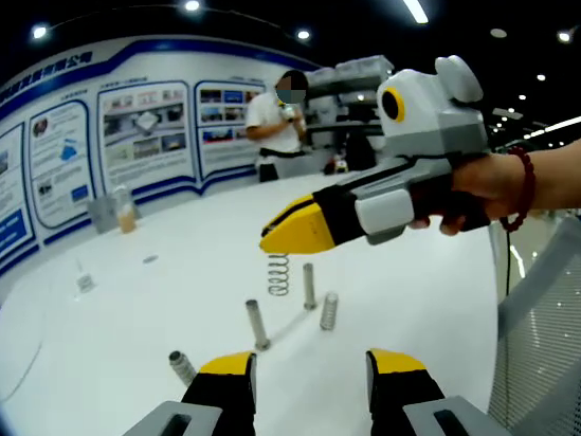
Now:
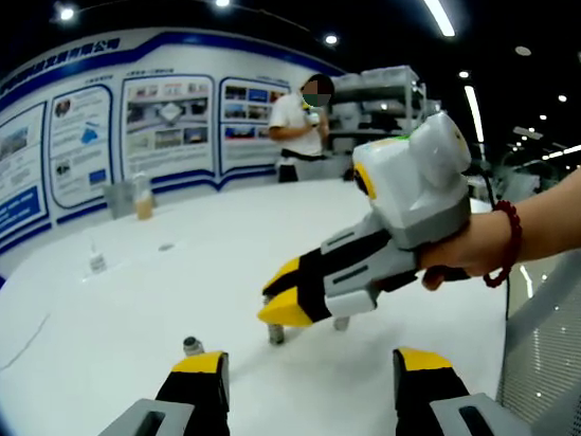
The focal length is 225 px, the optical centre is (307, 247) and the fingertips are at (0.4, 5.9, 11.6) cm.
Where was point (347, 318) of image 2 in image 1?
[333, 316]
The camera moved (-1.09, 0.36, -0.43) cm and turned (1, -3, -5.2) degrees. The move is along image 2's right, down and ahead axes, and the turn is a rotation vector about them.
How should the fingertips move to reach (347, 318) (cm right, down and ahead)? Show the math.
In image 1: (333, 316)
Lens distortion: small
With the camera's turn undone = (333, 316) rotated by (-1, 3, 5.2) degrees = (339, 323)
Disparity in x = 339 - 347 = -8 px, too small to triangulate
Estimated depth: about 23.9 cm
Right of the camera: about 4.5 cm
Down from the camera: about 7.9 cm
From the fingertips = (right, down, depth) - fingertips = (4.5, 7.9, 23.9) - (0.4, 5.9, 11.6) = (4.1, 2.0, 12.3) cm
Is that point where the fingertips would close? no
